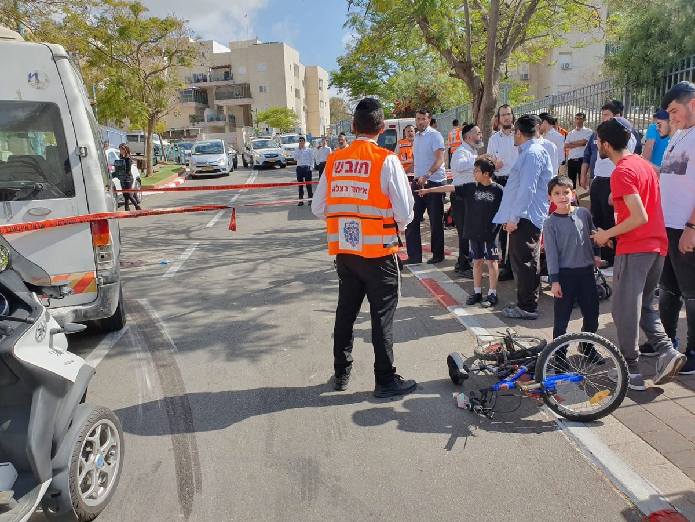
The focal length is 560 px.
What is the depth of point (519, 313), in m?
5.688
